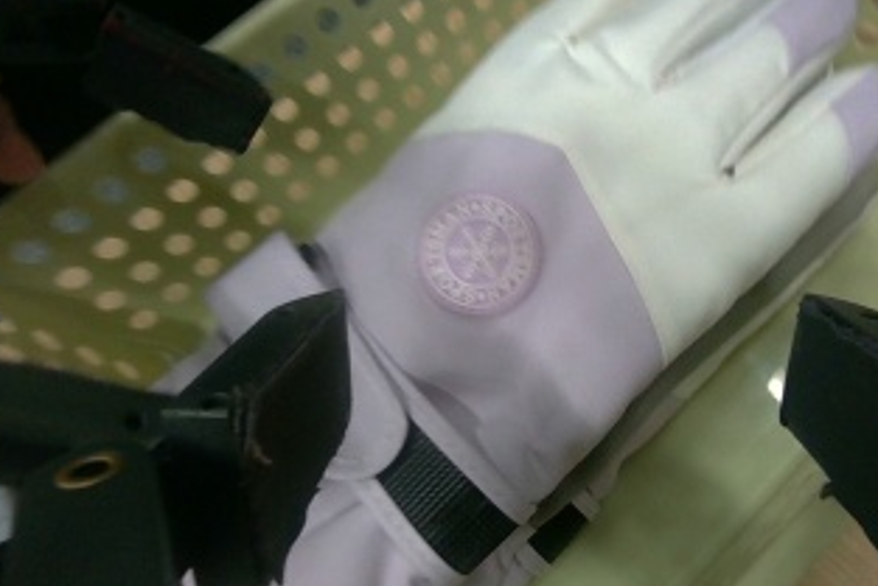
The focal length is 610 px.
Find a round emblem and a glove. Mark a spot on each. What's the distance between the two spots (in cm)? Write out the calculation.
Round emblem: pixel (481, 248), depth ≈ 14.2 cm
Glove: pixel (646, 144), depth ≈ 14.6 cm
Offset across the image ≈ 4.7 cm
Depth offset = 14.6 - 14.2 = 0.4 cm
Straight-line distance = √(offset across the image² + depth offset²) = √(4.7² + 0.4²) = 4.7 cm
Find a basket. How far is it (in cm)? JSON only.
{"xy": [68, 284], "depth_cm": 19.6}
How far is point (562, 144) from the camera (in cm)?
14.6
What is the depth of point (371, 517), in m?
0.130
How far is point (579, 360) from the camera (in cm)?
13.7
